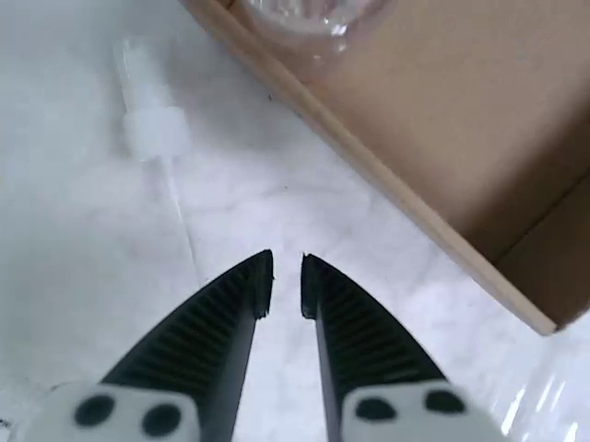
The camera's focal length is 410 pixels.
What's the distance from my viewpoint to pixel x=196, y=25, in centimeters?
It's 17.0cm away.

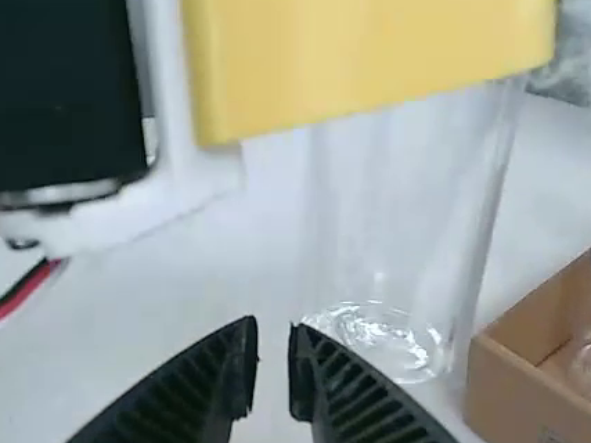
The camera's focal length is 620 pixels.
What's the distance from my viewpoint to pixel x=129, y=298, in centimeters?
It's 35.3cm away.

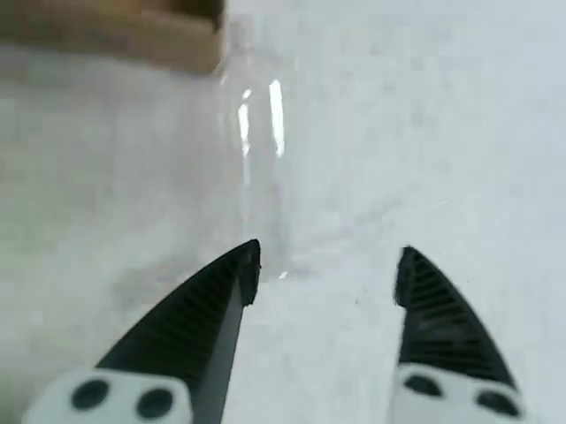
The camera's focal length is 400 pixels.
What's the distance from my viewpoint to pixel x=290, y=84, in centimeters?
It's 22.1cm away.

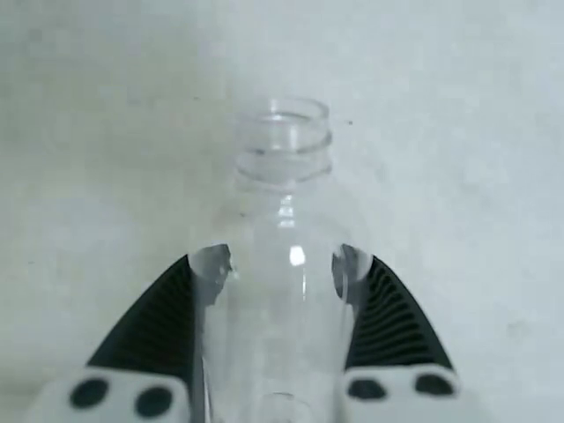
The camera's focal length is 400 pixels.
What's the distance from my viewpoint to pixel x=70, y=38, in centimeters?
It's 14.7cm away.

